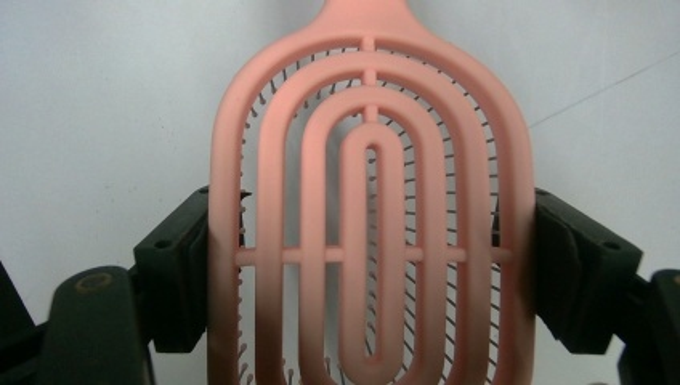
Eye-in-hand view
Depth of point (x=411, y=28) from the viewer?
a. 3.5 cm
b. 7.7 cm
b
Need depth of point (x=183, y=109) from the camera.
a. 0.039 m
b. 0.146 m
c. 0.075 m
b
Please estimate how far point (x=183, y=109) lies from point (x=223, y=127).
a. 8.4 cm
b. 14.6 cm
a
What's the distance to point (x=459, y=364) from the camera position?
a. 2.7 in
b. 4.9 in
a
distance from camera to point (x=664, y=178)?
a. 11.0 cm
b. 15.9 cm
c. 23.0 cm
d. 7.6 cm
b
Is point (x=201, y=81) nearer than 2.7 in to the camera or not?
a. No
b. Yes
a
